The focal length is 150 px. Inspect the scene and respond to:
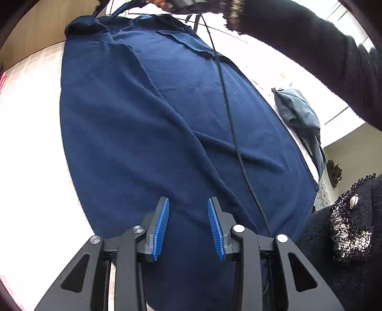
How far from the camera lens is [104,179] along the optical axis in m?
0.115

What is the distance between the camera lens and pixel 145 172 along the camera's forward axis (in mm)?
132

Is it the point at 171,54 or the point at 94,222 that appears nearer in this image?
the point at 94,222

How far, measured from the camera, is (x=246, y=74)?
331 millimetres

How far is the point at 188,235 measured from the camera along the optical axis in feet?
0.399

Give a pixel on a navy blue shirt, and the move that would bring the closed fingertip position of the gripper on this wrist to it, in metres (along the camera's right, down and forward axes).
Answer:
(166,114), offset (-0.024, -0.088, 0.026)

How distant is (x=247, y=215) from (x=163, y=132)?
127mm

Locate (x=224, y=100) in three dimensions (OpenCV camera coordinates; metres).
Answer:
(0.057, -0.101, 0.219)

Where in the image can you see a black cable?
[229,114]

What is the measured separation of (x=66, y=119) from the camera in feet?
0.388

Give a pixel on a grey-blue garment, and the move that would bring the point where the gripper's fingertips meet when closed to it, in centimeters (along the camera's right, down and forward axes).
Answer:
[298, 112], offset (26.9, -15.9, 14.1)

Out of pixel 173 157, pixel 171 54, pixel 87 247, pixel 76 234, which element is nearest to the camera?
pixel 87 247

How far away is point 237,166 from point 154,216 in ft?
0.396

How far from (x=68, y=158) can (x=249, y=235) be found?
0.161 metres

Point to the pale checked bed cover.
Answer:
[28,148]

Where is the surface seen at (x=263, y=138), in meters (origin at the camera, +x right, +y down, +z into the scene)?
(0.121, -0.041, 0.216)

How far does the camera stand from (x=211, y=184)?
0.148 metres

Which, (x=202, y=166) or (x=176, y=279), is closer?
(x=176, y=279)

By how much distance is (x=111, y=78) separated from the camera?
157 mm

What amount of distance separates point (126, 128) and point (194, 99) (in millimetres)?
107

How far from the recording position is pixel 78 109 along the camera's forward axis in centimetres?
12.7
